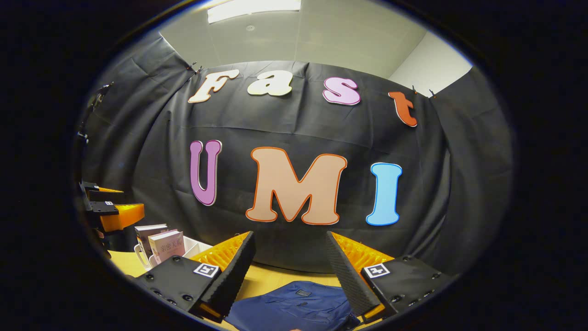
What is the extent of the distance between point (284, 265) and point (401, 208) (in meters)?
0.600

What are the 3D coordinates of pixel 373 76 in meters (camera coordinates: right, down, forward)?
(0.424, -0.568, 0.549)

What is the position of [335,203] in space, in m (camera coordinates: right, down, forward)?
(0.155, 0.146, 0.527)

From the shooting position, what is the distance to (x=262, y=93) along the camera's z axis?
0.559 meters

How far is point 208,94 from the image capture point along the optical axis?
0.551 metres

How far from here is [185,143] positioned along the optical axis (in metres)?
0.539

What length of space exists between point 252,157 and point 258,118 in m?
0.185

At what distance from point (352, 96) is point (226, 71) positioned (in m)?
0.670

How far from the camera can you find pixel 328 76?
22.33 inches

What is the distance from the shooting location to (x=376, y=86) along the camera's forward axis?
0.539 m

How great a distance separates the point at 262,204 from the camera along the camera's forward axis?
21.49 inches

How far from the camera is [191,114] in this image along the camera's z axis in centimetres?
53.7

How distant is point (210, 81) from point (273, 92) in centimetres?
40.0

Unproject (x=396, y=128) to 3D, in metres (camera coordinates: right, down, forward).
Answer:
(0.450, -0.207, 0.511)

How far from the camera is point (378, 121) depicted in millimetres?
518

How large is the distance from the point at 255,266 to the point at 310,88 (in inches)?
38.92

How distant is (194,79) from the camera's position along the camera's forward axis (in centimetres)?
55.3
